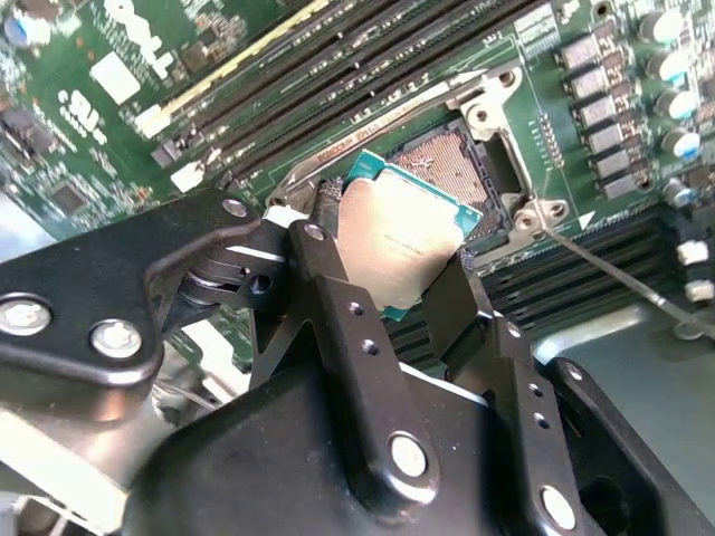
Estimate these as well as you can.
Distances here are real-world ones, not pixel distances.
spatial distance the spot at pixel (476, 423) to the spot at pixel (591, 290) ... 13.2 cm.
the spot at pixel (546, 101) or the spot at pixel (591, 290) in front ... The spot at pixel (546, 101).
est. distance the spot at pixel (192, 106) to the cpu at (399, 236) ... 8.3 cm.
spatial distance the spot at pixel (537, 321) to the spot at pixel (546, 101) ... 9.7 cm.
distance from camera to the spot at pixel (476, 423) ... 8.4 cm.
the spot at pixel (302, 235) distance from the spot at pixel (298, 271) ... 1.3 cm.
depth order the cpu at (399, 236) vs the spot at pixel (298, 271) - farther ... The cpu at (399, 236).
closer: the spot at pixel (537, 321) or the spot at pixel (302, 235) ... The spot at pixel (302, 235).
